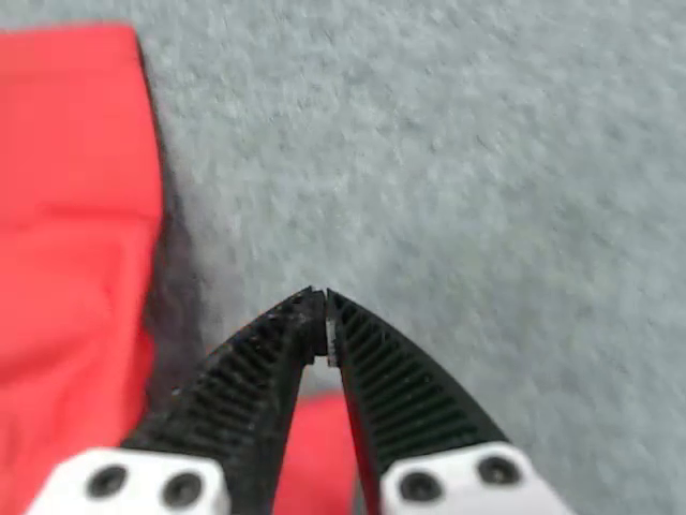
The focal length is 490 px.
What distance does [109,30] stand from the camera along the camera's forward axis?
0.647ft

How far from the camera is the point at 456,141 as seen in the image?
0.22 metres

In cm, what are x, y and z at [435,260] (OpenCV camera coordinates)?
(4.3, 0.4, 21.4)

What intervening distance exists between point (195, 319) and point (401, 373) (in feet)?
0.37

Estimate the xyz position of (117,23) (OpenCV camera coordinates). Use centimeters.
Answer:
(-9.1, -9.3, 20.1)

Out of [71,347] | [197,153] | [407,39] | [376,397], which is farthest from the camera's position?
[407,39]

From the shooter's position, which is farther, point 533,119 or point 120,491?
point 533,119

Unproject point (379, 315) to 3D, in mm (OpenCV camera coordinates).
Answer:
(18, 28, 205)

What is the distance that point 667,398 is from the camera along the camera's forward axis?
22.9cm

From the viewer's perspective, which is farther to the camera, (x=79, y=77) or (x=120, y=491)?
(x=79, y=77)

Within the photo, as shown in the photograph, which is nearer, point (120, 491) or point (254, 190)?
point (120, 491)

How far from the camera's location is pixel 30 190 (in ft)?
0.60

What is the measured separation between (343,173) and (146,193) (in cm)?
8.1

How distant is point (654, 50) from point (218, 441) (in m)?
0.29

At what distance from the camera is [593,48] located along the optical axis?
0.25m

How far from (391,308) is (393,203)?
0.05 meters

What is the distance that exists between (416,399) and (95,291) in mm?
136

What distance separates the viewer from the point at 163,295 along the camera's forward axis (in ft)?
0.62

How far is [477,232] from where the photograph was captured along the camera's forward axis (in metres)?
0.22

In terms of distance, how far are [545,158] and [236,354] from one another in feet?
0.61

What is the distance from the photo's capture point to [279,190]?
20.4cm

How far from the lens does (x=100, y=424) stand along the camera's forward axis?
159 millimetres

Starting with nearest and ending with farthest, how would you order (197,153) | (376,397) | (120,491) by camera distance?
(120,491)
(376,397)
(197,153)
